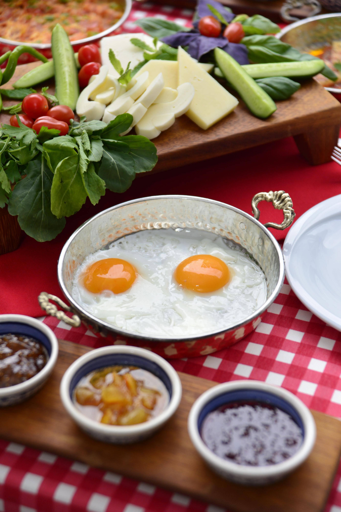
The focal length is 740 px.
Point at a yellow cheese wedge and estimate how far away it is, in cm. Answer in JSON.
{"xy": [204, 93], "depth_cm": 70.6}
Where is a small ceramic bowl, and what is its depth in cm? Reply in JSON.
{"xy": [261, 396], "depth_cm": 48.7}
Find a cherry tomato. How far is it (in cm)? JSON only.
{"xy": [50, 124], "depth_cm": 63.5}
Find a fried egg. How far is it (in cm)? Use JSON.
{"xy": [169, 283], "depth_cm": 59.4}
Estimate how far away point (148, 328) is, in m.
0.558
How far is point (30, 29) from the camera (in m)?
0.916
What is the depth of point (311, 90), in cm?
74.4
